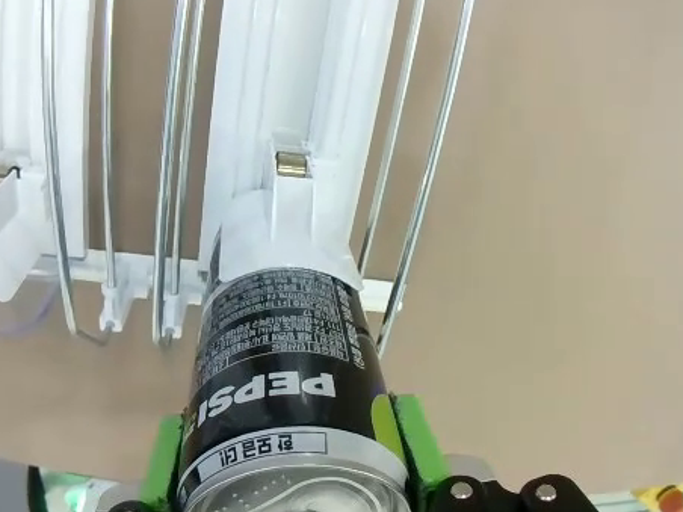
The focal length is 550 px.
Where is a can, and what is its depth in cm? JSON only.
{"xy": [292, 500], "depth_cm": 10.8}
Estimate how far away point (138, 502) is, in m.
0.10
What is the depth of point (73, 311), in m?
0.24
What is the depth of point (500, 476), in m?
0.34
